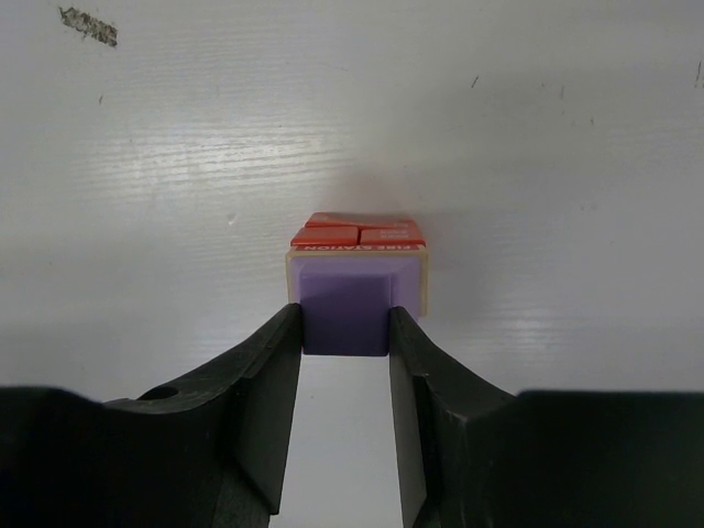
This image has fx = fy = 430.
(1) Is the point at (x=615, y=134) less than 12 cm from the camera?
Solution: no
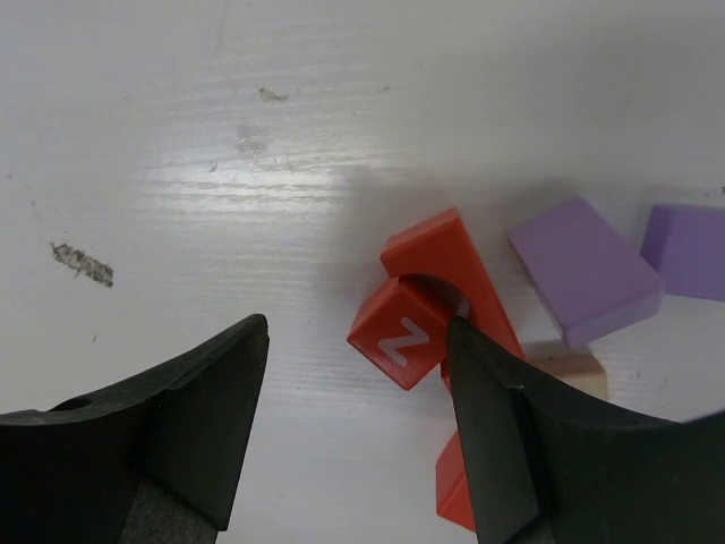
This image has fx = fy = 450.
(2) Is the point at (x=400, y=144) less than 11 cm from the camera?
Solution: no
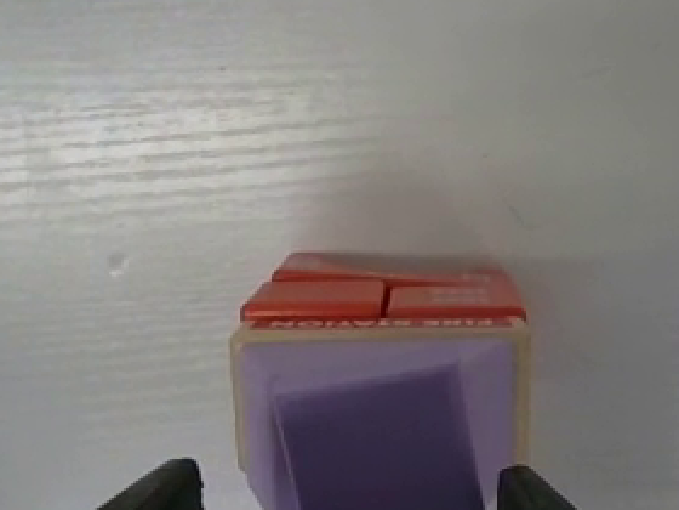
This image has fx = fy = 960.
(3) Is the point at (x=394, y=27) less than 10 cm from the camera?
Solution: no
